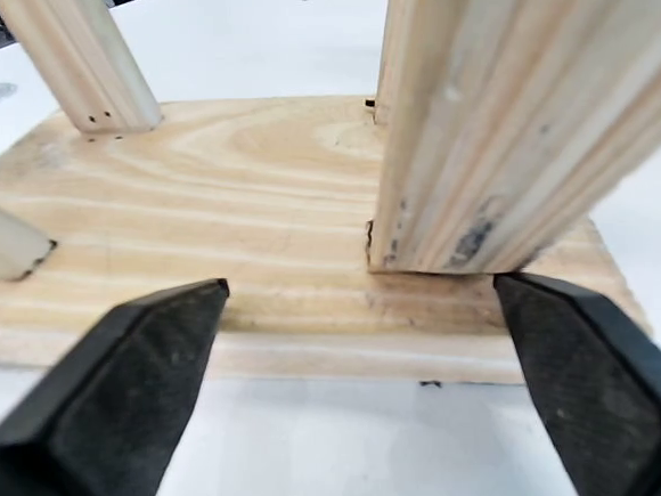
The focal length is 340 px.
Input: What's the z-distance of the spot at pixel (91, 74) from the camera? (in millimeters) A rough figure will do.
Output: 182 millimeters
Input: How far does the camera sit from the spot at pixel (336, 297)? (in millimeters) A rough figure will do.
Output: 98 millimeters
Input: Let me know the depth of the spot at pixel (51, 309). (in millimeters) A rough figure will do.
Output: 105 millimeters
Input: the depth at the spot at pixel (244, 424)? (in millimeters) A rough figure will do.
Output: 109 millimeters
Input: Find the distance between the spot at pixel (25, 325) and the camera. (in millimeters) A rough figure will do.
Output: 102 millimeters
Input: What's the depth of the spot at pixel (536, 78) in this frame? (in millimeters) A rough figure will do.
Output: 52 millimeters
Input: Please determine how far apart the spot at pixel (536, 78) and the spot at pixel (244, 424) are. (in millimeters) A rough figure will do.
Output: 116 millimeters
Input: Find the depth of the spot at pixel (139, 278). (in millimeters) A rough figure will do.
Output: 111 millimeters
